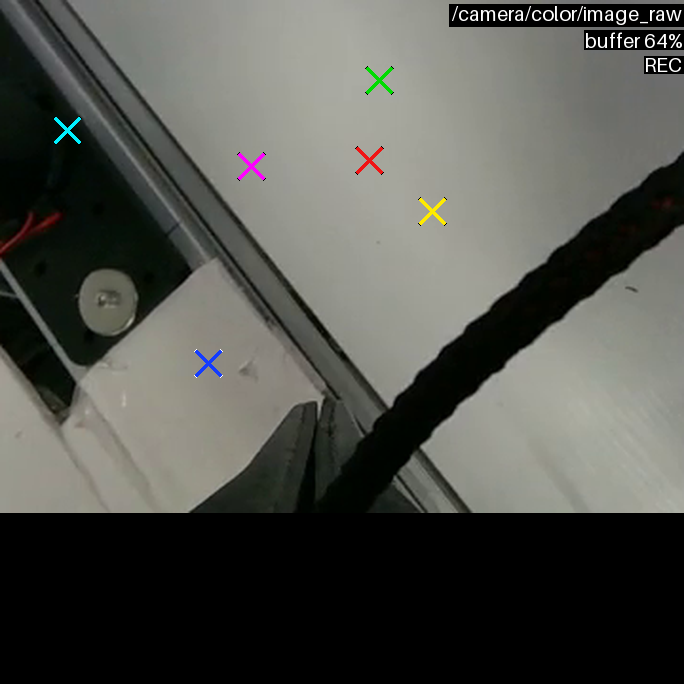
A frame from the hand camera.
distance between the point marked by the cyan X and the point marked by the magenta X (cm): 9.3
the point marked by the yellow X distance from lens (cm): 29.8
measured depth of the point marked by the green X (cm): 31.0
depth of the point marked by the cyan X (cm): 35.0
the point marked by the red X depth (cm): 30.9
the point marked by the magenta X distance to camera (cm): 32.6
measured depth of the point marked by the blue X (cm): 32.3
